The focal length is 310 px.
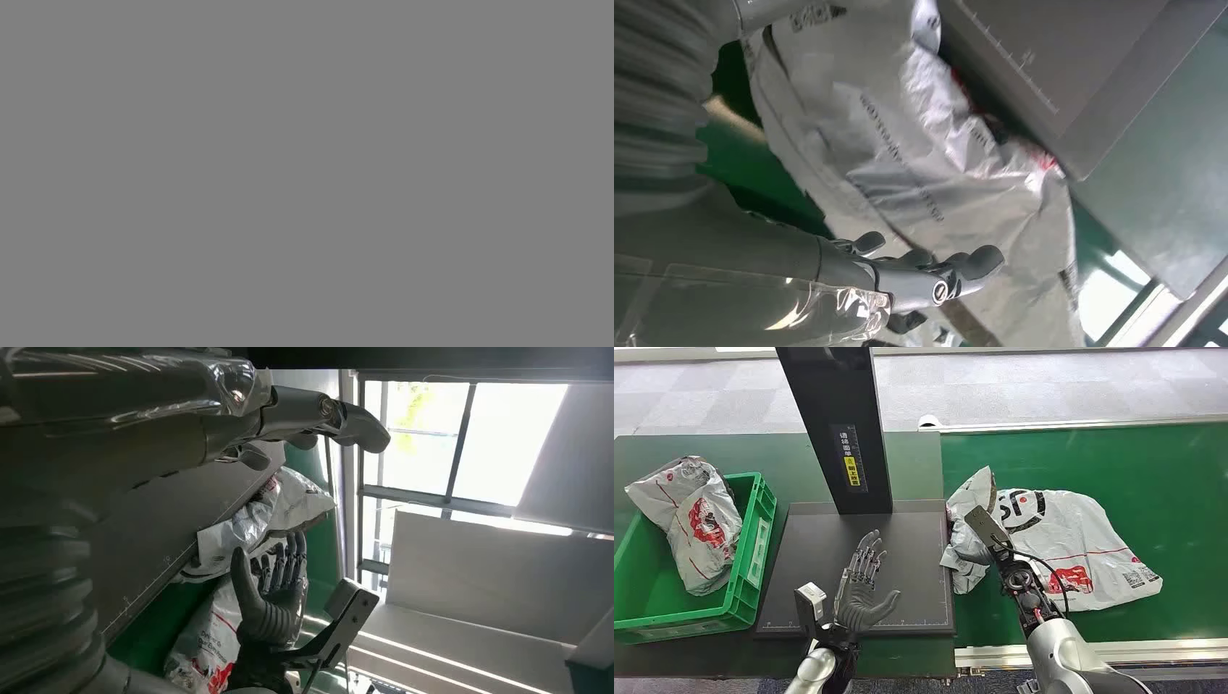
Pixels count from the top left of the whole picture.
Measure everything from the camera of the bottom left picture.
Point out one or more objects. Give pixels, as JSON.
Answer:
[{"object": "package", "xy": [247, 528]}]

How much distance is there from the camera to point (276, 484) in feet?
1.478
